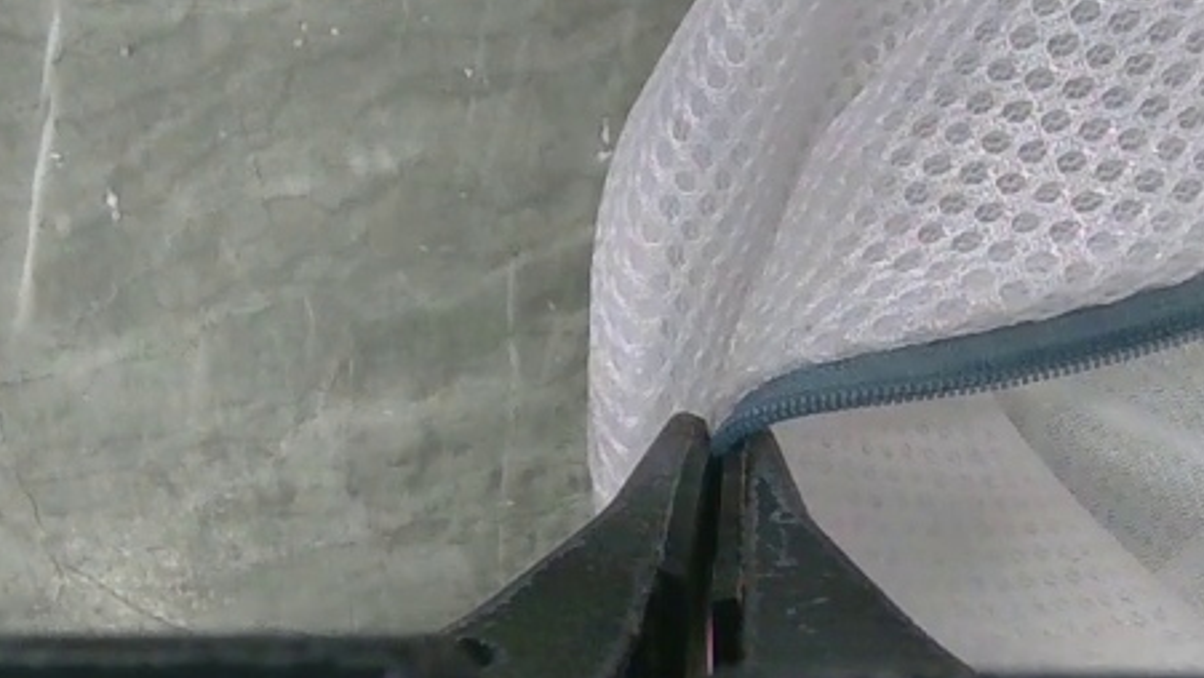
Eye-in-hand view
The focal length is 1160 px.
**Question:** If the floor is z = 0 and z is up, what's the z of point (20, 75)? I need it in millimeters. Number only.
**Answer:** 0

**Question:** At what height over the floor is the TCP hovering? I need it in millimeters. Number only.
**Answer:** 44

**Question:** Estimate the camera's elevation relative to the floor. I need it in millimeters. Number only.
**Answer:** 187

